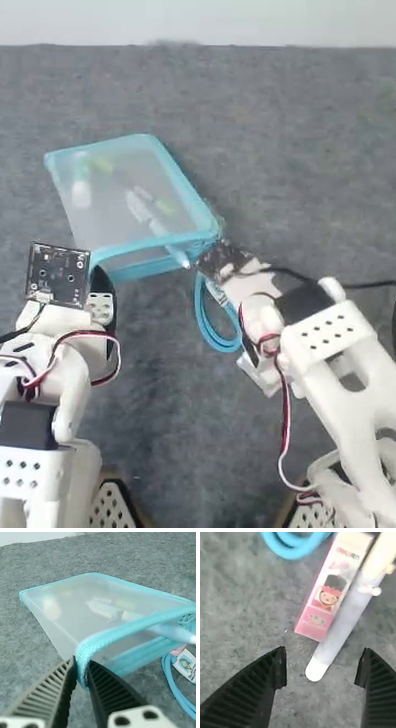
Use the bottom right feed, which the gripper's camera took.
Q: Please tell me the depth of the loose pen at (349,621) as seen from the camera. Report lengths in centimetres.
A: I'd estimate 13.8 centimetres.
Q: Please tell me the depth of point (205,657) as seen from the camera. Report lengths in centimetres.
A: I'd estimate 16.4 centimetres.
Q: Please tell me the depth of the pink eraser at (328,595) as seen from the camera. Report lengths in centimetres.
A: I'd estimate 12.6 centimetres.
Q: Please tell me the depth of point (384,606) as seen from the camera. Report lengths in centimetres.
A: I'd estimate 14.2 centimetres.
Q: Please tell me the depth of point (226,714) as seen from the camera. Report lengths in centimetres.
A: I'd estimate 8.9 centimetres.
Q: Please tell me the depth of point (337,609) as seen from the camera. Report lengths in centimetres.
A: I'd estimate 13.5 centimetres.
